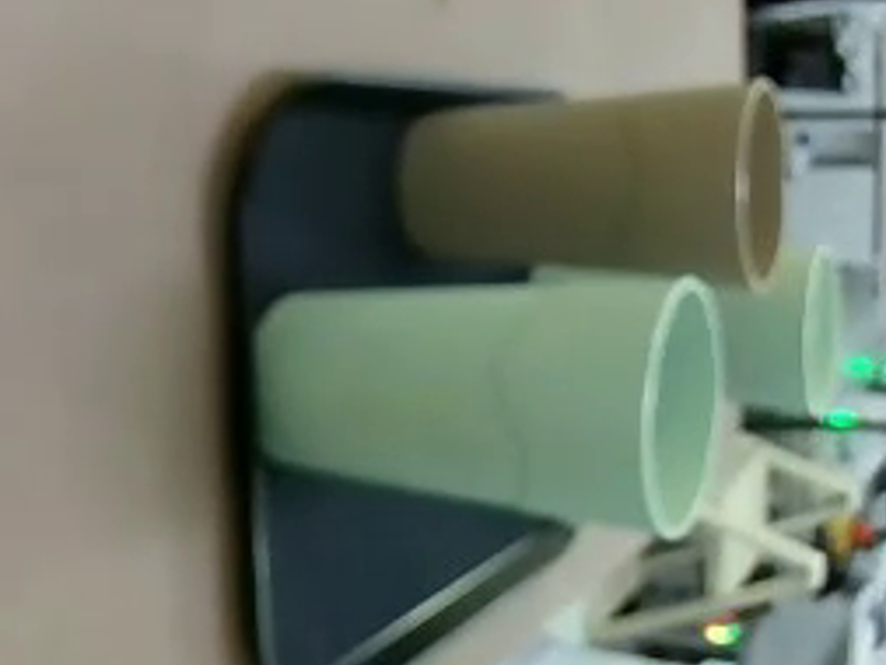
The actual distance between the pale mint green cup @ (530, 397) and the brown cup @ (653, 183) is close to 12.6 cm.
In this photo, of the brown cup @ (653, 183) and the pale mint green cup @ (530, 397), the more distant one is the brown cup.
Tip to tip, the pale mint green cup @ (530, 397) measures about 17.0 cm.
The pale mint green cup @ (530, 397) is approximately 7.3 cm in width.
